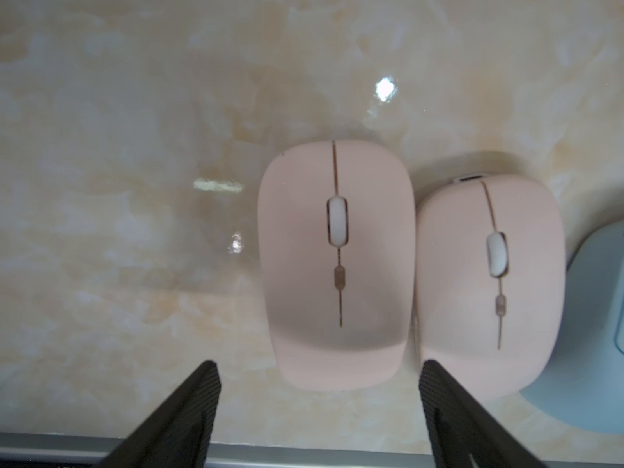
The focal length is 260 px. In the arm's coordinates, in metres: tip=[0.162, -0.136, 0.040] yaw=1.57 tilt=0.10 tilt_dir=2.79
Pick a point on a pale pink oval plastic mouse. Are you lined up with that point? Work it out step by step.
Pale pink oval plastic mouse: at (339, 317)
Spot straight below the gripper: (321, 355)
Offset right in the picture ~ 0.006 m
Offset up in the picture ~ 0.017 m
Picture right, in the arm's axes = (cos(yaw), sin(yaw)) = (cos(1.57), sin(1.57)) = (0.001, 1.000)
Picture up, in the arm's axes = (-sin(yaw), cos(yaw)) = (-1.000, 0.001)
Move = offset right * picture right + offset up * picture up = 0.006 * (0.001, 1.000) + 0.017 * (-1.000, 0.001) = (-0.017, 0.006) m
Target = tip + move = (0.162, -0.136) + (-0.017, 0.006) = (0.145, -0.130) m
Distance to move = sqrt((-0.017)**2 + 0.006**2) = 0.018 m
Lined up (within 0.02 m)? 0.018 < 0.02, so yes
